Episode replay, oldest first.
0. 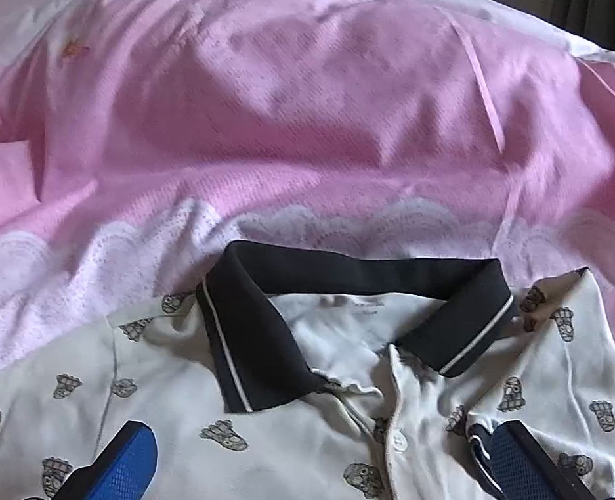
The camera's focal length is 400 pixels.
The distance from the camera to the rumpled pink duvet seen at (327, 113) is 0.285 m.
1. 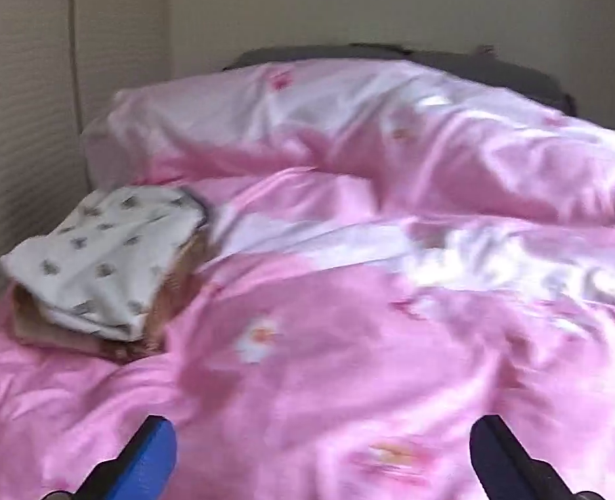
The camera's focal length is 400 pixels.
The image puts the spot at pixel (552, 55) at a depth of 1.883 m.
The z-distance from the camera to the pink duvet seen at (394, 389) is 0.348 m.
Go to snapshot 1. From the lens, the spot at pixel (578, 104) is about 1.971 m away.
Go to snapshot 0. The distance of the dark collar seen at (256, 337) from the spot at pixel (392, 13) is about 0.292 m.
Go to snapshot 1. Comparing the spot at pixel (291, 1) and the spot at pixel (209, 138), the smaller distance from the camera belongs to the spot at pixel (209, 138).
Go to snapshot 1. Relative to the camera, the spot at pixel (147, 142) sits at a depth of 0.732 m.
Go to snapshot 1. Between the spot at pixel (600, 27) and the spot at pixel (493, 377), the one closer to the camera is the spot at pixel (493, 377).
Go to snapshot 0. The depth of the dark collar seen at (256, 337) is 0.202 m.
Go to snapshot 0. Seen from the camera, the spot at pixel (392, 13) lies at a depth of 0.306 m.
